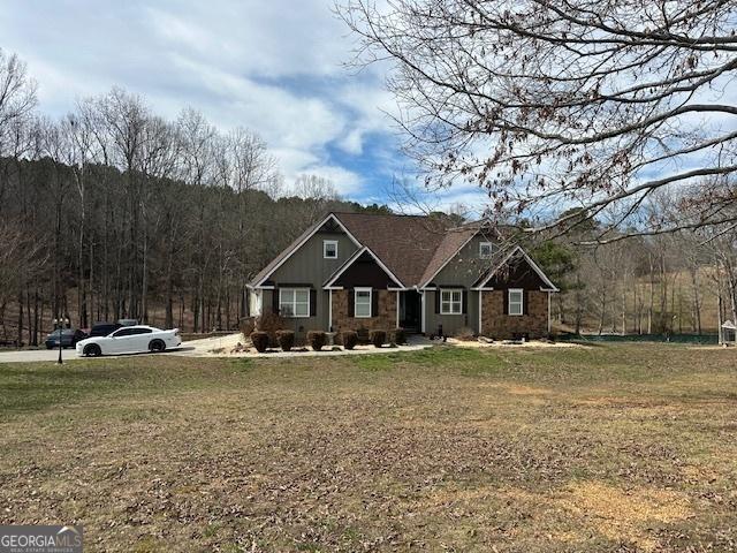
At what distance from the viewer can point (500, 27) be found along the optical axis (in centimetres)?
581

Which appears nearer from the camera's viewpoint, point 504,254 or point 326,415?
point 504,254

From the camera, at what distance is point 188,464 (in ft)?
20.7

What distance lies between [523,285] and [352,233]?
9.54 m

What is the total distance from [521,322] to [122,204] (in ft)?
100

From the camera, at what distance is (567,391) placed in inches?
541

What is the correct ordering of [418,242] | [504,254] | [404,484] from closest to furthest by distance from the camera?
[404,484] → [504,254] → [418,242]

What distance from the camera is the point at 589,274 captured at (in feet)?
162

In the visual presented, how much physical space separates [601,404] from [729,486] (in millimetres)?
5730

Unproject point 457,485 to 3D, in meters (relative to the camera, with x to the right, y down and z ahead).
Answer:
(0.86, 2.02, 5.51)

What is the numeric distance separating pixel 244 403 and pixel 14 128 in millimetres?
34207

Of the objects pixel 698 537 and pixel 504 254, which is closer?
pixel 698 537

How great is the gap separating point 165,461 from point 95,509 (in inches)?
65.4

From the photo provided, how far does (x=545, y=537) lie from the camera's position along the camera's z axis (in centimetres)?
421

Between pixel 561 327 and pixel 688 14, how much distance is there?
4703 centimetres

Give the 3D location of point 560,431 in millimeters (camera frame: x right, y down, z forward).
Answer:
(2754, 2225, 8188)

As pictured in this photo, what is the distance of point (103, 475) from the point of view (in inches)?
233

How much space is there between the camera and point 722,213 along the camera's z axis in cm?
775

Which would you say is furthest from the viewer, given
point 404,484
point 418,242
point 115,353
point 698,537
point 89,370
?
point 115,353

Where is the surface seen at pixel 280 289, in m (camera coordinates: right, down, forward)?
(-4.34, 0.65, 28.06)

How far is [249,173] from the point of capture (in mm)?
44750

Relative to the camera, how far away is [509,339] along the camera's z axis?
96.6 feet
